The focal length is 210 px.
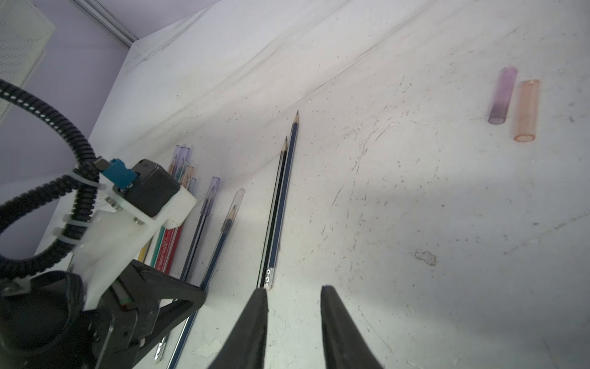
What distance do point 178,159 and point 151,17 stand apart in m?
0.473

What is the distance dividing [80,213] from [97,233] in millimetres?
22

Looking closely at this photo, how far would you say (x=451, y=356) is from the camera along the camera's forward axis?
13.6 centimetres

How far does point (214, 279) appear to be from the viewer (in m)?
0.228

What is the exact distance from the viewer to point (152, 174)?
0.152 meters

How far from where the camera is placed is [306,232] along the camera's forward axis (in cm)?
20.3

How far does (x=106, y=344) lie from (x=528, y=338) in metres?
0.251

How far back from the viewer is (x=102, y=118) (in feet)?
1.651

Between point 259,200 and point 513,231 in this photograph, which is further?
point 259,200

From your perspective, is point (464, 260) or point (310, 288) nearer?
point (464, 260)

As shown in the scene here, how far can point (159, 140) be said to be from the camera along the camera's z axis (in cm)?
36.5

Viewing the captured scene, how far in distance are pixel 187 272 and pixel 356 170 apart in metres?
0.220

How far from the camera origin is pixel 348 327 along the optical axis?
6.9cm

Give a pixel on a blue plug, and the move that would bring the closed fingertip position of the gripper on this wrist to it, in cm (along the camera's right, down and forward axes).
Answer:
[118, 174], offset (-12.0, -5.4, 4.7)

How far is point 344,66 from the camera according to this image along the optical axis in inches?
9.80

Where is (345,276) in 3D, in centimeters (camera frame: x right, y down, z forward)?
(4.7, 7.7, 17.7)

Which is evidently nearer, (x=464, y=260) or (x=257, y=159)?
(x=464, y=260)

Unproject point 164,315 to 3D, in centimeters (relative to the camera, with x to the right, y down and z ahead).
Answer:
(-11.8, 11.7, 19.2)
